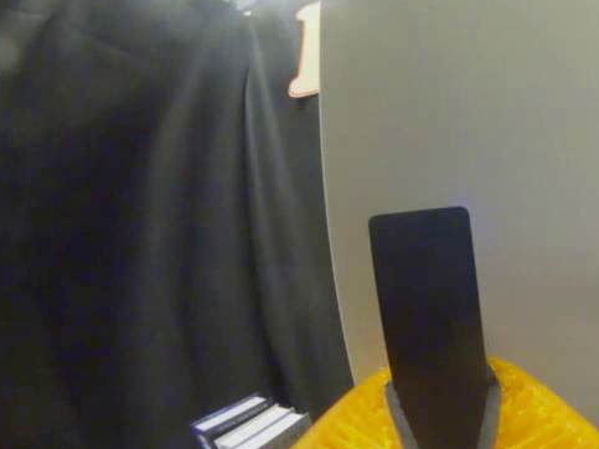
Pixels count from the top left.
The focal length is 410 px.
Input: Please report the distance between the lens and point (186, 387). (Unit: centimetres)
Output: 77.1 centimetres
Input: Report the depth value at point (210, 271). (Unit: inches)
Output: 35.3 inches
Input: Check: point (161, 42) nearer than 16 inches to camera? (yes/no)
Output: No
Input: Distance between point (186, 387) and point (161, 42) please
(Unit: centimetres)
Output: 79.1 centimetres
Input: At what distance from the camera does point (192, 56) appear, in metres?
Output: 0.862 metres
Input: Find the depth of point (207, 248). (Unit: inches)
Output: 35.5 inches
